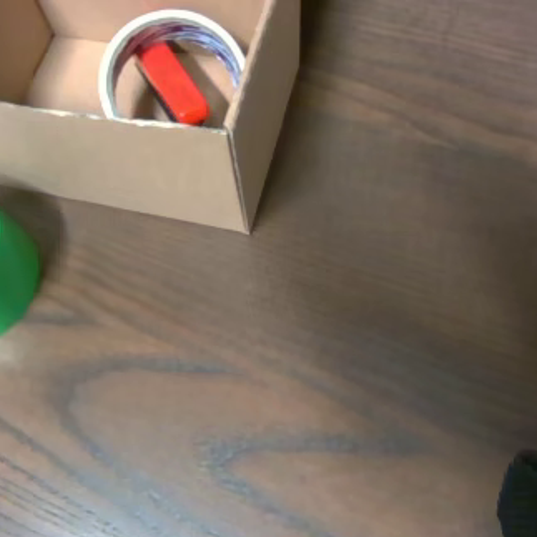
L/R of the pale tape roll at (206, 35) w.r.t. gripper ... Left
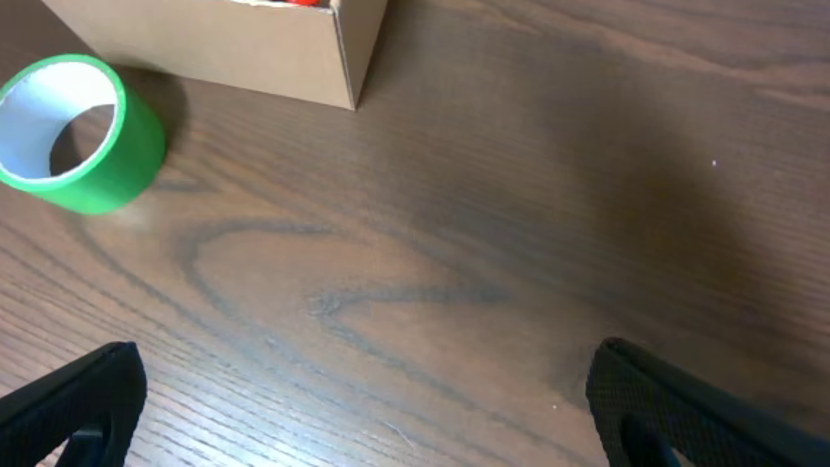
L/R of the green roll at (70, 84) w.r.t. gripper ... Left
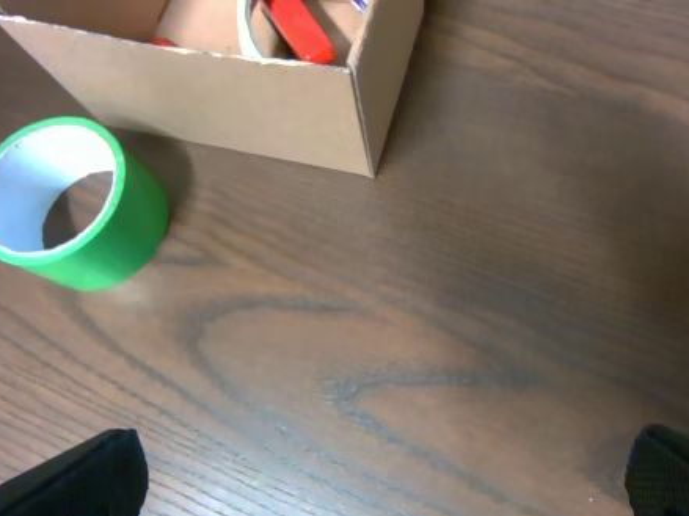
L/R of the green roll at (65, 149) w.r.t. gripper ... Left
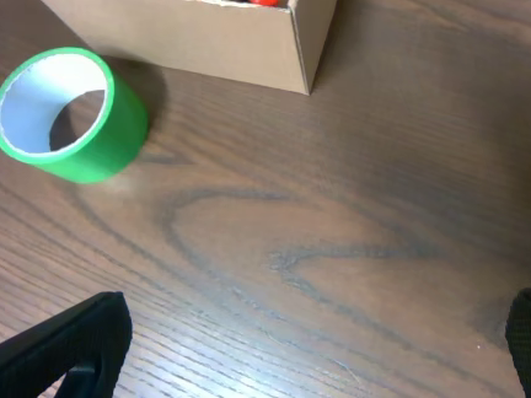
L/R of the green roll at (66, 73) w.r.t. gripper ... Left
